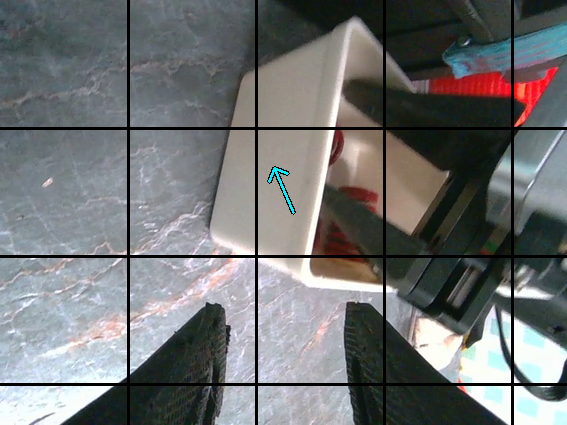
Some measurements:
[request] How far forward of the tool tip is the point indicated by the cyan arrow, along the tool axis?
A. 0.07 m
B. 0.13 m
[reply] A
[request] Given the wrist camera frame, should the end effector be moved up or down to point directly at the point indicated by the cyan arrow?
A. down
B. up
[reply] B
